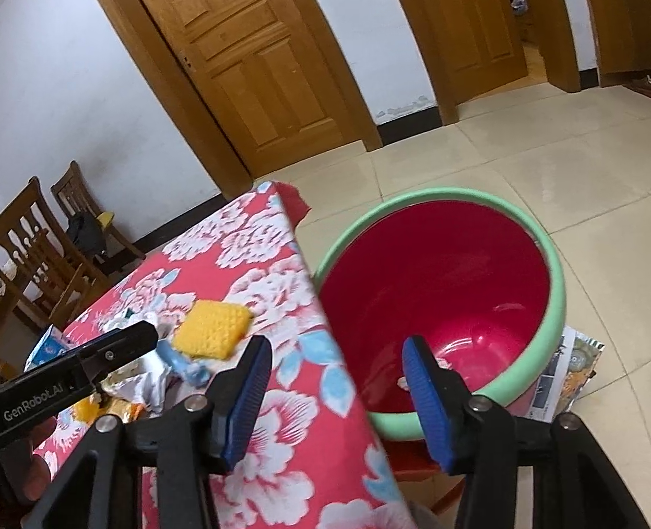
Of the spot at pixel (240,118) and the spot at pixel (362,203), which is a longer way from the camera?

the spot at pixel (240,118)

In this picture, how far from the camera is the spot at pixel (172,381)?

0.26 meters

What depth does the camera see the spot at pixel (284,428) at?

0.19 meters

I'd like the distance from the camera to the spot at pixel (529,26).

1.61 meters

